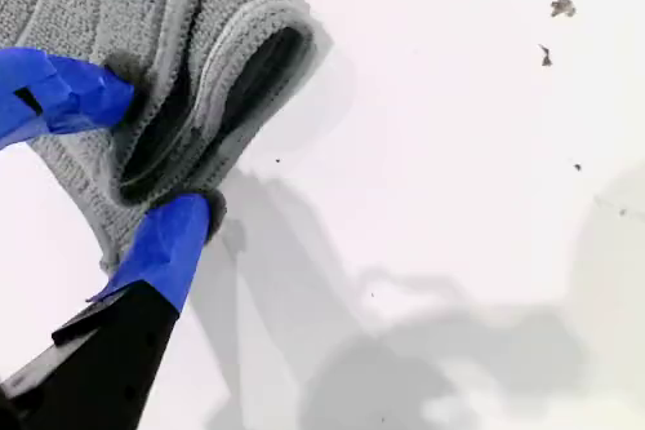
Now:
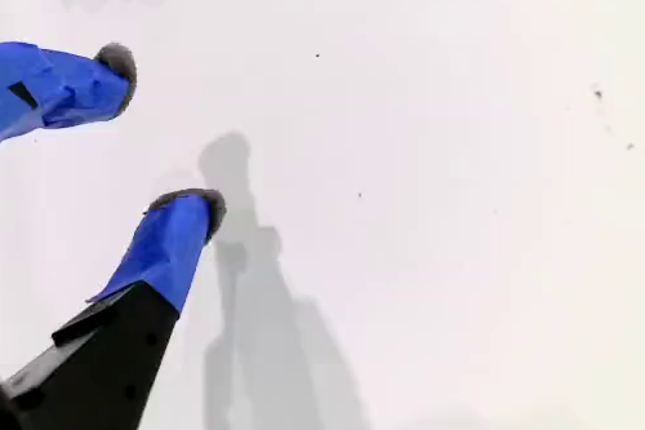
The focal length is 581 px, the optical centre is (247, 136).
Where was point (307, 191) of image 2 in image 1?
[315, 298]
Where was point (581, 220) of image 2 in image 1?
[596, 284]
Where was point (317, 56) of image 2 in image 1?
[277, 162]
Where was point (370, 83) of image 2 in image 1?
[344, 183]
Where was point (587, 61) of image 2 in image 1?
[556, 137]
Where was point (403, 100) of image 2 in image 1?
[384, 195]
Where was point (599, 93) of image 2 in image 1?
[577, 166]
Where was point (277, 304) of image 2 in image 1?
[323, 410]
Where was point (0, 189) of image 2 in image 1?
out of view
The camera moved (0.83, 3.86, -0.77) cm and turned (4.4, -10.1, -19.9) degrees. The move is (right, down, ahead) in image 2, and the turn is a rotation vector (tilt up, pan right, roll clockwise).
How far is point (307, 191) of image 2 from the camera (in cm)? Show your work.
In image 1: (315, 298)
Lens distortion: small
Without the rotation = (315, 298) rotated by (-4.4, 10.1, 19.9) degrees = (352, 384)
Disparity in y = 384 - 191 = 193 px
Pixels from centre = 384 - 136 = 248 px
Depth = (focal length * move down - pixels from centre * move ahead) / disparity = (581 * 3.86 - 248 * (-0.77)) / 193 = (2242.66 - (-190.96)) / 193 = 2433.62 / 193 = 12.6 cm
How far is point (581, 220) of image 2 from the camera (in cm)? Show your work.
In image 1: (596, 284)
Lens distortion: small
Without the rotation = (596, 284) rotated by (-4.4, 10.1, 19.9) degrees = (670, 503)
Disparity in y = 503 - 220 = 283 px
Pixels from centre = 503 - 136 = 367 px
Depth = (focal length * move down - pixels from centre * move ahead) / disparity = (581 * 3.86 - 367 * (-0.77)) / 283 = (2242.66 - (-282.59)) / 283 = 2525.25 / 283 = 8.9 cm
